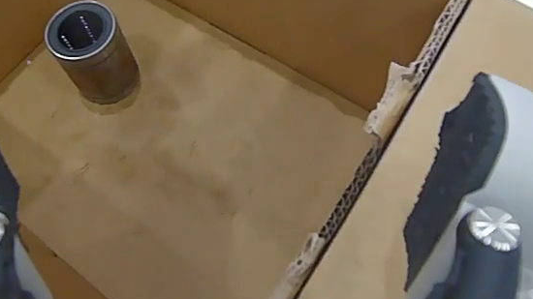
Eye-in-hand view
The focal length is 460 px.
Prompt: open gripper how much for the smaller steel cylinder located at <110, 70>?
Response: about 4.7 cm

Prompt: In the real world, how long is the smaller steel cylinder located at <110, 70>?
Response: about 8.0 cm

